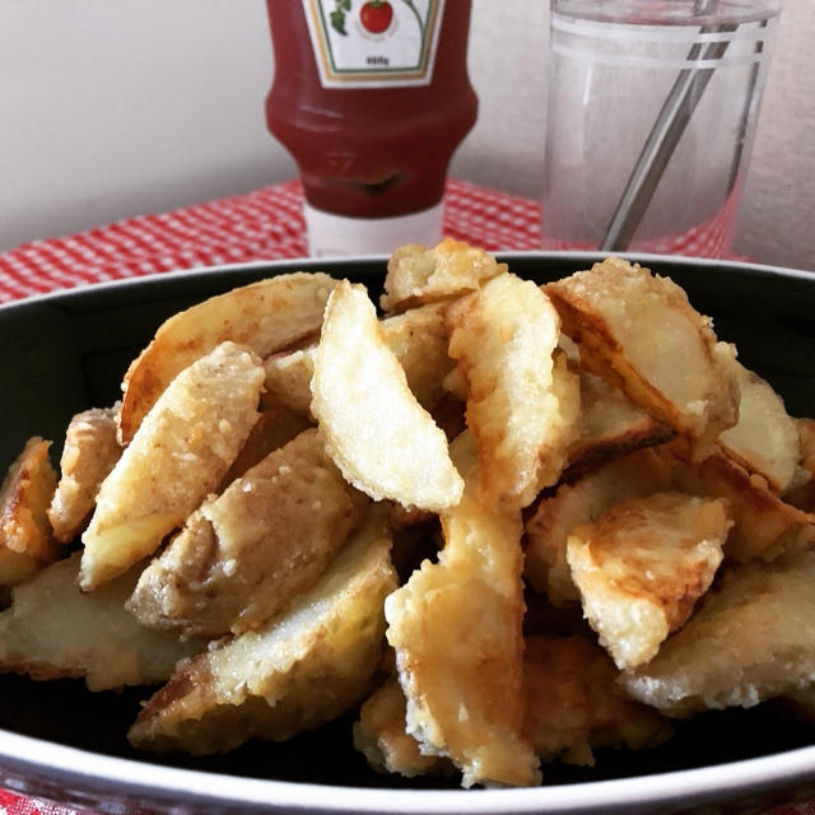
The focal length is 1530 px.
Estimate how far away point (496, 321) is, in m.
0.37
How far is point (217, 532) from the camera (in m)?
0.34
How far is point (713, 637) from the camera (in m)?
0.34
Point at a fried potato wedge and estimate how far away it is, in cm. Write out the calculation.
Pixel: (466, 642)
Edge pixels: (461, 436), (471, 785)
Apparent span = sqrt((471 - 461)**2 + (785 - 436)**2) = 349 px
Physical span ~ 7.5 cm
Distance = focal length * physical span / apparent span = 1530 * 7.5 / 349 = 32.9 cm
